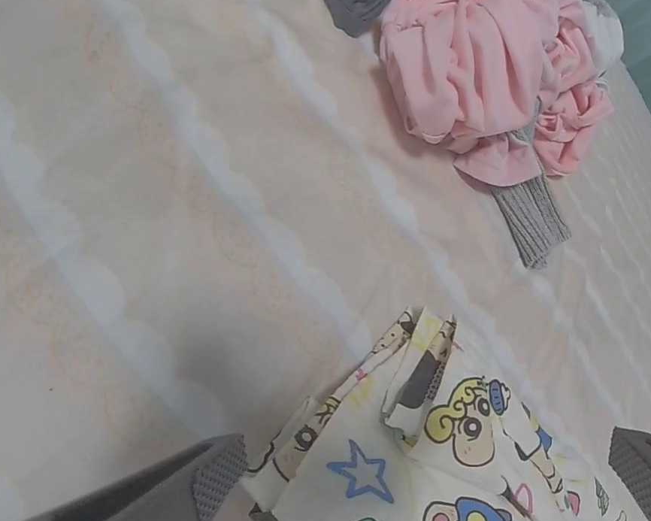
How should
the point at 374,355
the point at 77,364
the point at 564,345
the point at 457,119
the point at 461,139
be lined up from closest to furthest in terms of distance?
the point at 77,364, the point at 374,355, the point at 457,119, the point at 461,139, the point at 564,345

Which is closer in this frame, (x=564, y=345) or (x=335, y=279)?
(x=335, y=279)

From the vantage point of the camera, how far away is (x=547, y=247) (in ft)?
0.902

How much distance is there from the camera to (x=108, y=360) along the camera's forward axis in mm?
141

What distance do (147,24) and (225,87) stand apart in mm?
55

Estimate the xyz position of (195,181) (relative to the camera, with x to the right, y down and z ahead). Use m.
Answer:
(-0.060, -0.035, 0.177)

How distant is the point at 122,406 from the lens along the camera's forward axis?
0.139 metres

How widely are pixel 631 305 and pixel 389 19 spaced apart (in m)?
0.416

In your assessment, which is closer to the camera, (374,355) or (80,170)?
(80,170)

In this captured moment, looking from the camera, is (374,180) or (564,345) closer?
(374,180)

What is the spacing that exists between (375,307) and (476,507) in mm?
118

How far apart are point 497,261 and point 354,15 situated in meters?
0.204

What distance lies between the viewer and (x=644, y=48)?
3.052 feet

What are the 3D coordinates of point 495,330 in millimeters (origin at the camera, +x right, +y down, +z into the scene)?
(112, 48, 243)

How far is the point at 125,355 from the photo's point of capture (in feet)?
0.475

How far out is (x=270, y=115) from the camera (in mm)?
205

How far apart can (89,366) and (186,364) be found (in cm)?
3.7

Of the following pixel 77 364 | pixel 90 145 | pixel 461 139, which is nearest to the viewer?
pixel 77 364

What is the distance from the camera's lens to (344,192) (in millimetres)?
215

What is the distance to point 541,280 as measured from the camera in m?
0.285

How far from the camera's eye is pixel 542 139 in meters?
0.330

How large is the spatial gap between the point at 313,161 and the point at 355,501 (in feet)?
0.539

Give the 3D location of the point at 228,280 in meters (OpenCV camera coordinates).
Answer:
(-0.042, 0.009, 0.172)
